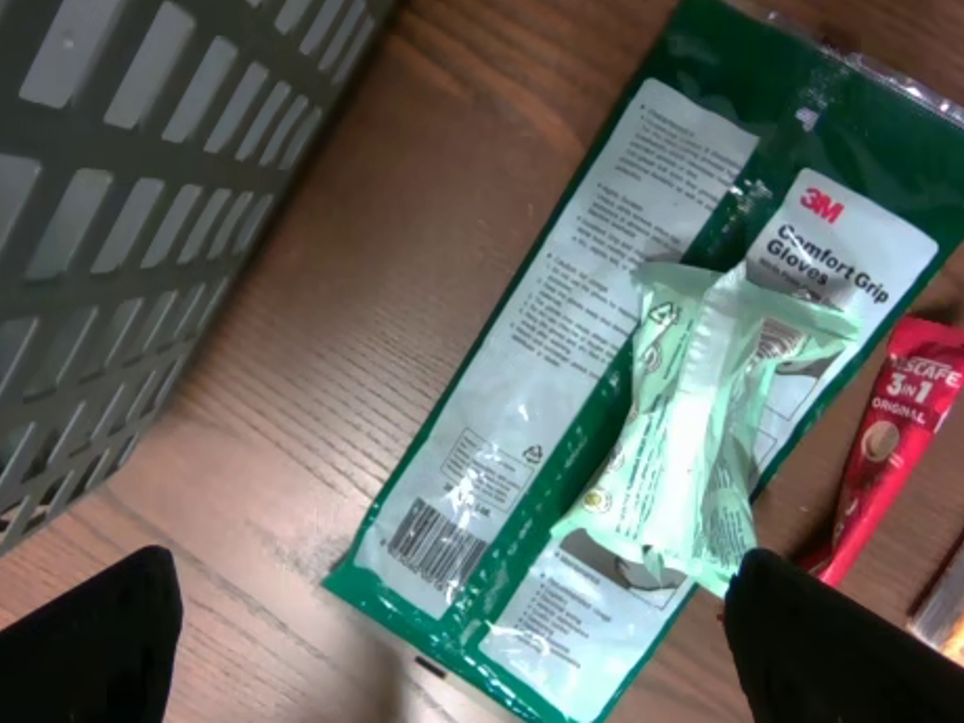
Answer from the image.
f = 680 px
(1) How far must you still advance to be level with the slatted grey basket at x=49, y=122?
Solution: 4.9 cm forward.
(2) Lining up with the slatted grey basket at x=49, y=122 — what's the left/right and up/down move for the gripper?
Solution: 6.6 cm to the left and 5.6 cm up, roughly.
(3) how far is the green packet at x=663, y=512 in front of gripper along the direction its pointing
Solution: About 12.4 cm.
(4) what's the side-to-side gap from the fingers to the green packet at x=663, y=512
Solution: Close to 7.9 cm to the right.
